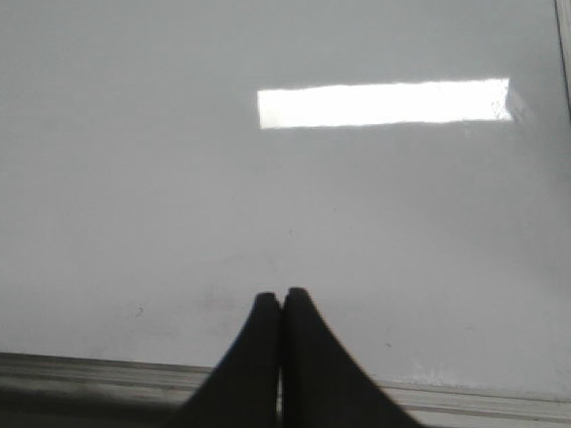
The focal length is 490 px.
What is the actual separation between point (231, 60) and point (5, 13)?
0.538 ft

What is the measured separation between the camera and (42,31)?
0.320 metres

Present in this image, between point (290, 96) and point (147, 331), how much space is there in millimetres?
151

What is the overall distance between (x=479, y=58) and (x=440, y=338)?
0.503 feet

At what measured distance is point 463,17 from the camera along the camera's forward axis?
280 mm

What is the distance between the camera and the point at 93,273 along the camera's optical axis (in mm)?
271

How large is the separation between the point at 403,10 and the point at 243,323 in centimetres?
20.0

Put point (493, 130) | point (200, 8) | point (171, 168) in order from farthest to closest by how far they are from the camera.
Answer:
point (200, 8), point (171, 168), point (493, 130)

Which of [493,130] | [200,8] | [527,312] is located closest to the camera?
[527,312]

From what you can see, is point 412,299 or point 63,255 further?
point 63,255

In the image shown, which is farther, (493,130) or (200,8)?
(200,8)

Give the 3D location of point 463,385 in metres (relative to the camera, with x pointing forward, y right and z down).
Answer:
(0.231, 0.082, 0.078)

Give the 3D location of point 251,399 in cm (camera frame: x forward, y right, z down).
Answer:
(7.3, -0.5, 2.7)

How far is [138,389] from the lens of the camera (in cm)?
25.0

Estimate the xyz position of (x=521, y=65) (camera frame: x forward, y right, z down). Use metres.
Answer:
(0.268, 0.128, -0.081)

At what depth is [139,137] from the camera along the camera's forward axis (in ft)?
0.949

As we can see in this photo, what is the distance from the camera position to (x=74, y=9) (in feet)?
1.054

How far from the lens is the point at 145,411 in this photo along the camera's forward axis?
0.249m

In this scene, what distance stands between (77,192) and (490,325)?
0.759 ft

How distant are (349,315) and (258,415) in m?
0.183

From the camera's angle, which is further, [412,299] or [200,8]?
[200,8]

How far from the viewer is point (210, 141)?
28.2cm

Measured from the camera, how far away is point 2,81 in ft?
1.030
